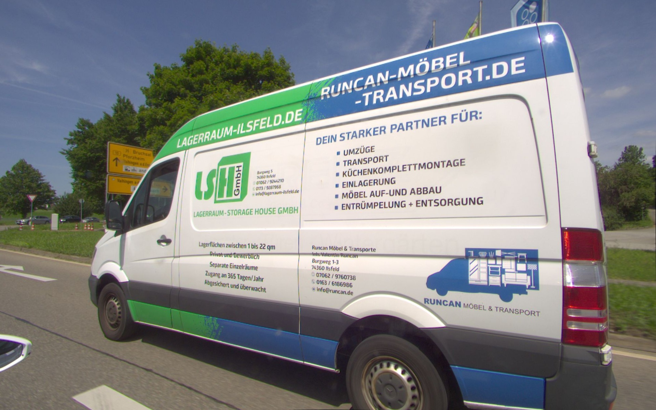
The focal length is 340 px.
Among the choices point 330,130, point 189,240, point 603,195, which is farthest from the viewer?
point 189,240

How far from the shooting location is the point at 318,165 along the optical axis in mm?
2632

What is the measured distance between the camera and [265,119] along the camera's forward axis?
3013mm

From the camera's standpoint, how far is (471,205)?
200cm

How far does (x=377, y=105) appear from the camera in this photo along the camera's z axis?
7.94 ft

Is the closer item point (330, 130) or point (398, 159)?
point (398, 159)

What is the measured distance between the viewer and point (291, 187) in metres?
2.71

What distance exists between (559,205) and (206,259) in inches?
110

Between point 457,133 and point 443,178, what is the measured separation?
0.94 ft

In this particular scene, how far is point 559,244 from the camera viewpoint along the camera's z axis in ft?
5.79

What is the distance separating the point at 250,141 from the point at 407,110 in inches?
58.0

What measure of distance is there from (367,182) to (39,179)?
7714cm

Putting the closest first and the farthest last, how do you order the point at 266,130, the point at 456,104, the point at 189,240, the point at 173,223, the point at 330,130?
the point at 456,104
the point at 330,130
the point at 266,130
the point at 189,240
the point at 173,223

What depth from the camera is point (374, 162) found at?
2362 mm

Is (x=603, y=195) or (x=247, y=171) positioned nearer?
(x=603, y=195)

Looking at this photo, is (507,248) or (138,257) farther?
(138,257)

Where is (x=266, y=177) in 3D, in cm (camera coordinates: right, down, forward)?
(-52, -27, 282)

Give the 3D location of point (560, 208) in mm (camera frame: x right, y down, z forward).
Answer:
(1239, -14, 1792)

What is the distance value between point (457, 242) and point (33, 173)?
7757 centimetres

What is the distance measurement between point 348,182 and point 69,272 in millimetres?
9872

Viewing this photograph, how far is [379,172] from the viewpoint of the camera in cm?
229

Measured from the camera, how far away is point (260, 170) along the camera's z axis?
295 centimetres

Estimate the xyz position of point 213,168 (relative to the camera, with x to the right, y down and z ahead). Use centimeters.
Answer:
(-113, -41, 329)
